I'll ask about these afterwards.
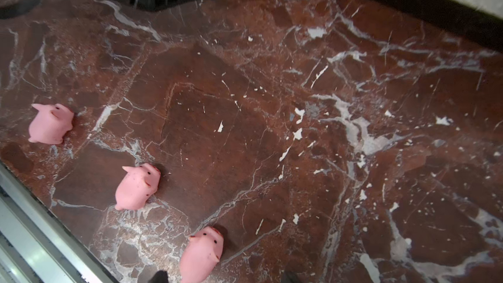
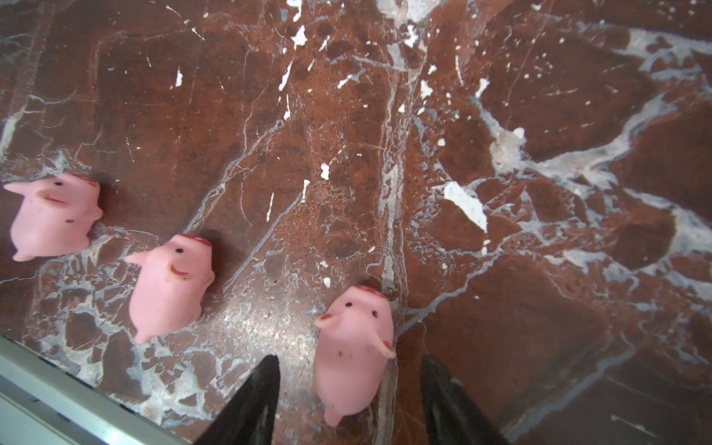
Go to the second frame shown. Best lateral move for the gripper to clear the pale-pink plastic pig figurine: right.
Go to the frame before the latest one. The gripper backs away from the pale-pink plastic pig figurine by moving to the right.
